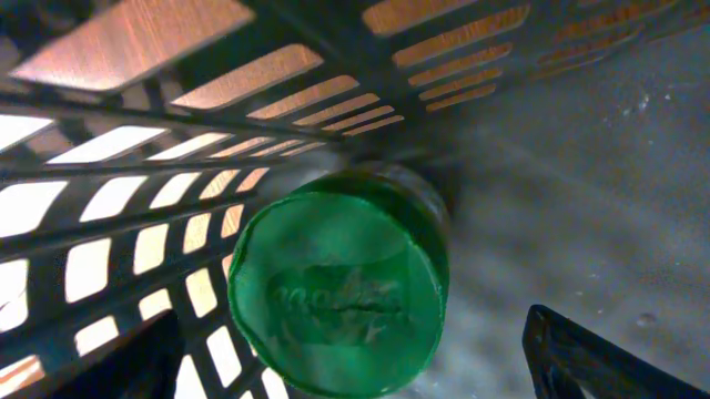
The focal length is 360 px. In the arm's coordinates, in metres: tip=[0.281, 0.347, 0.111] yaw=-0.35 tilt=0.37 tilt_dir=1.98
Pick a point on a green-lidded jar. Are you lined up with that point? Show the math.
Green-lidded jar: pixel (338, 273)
Where the gripper would land: (359, 312)
Error right in the image ~ -0.006 m
Error up in the image ~ 0.011 m
Image right, in the arm's axes = (cos(yaw), sin(yaw)) = (cos(-0.35), sin(-0.35)) = (0.939, -0.343)
Image up, in the arm's axes = (-sin(yaw), cos(yaw)) = (0.343, 0.939)
Move = error right * image right + error up * image up = -0.006 * (0.939, -0.343) + 0.011 * (0.343, 0.939) = (-0.002, 0.012) m
Goal = tip + move = (0.281, 0.347) + (-0.002, 0.012) = (0.279, 0.359) m
Length of the move = sqrt((-0.002)**2 + 0.012**2) = 0.012 m
Lined up (within 0.02 m)? 0.012 < 0.02, so yes
